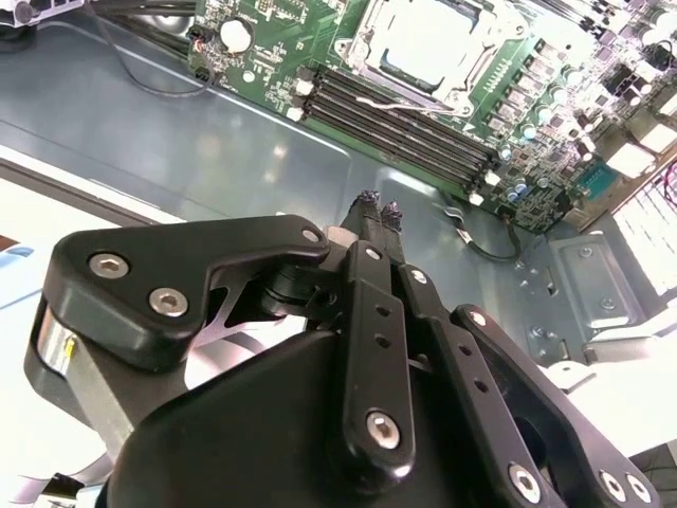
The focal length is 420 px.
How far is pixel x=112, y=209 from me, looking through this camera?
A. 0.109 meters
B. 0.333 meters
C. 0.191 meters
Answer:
C.
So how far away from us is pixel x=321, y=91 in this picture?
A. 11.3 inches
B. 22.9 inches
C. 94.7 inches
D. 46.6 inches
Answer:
A.
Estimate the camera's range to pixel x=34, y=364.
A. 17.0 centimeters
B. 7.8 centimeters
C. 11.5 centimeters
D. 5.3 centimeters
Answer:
B.
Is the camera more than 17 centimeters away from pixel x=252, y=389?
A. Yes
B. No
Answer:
B.
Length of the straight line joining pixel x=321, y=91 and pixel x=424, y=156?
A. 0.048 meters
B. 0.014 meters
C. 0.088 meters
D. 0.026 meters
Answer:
C.
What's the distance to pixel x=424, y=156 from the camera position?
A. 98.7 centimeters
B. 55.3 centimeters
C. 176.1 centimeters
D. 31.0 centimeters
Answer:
D.
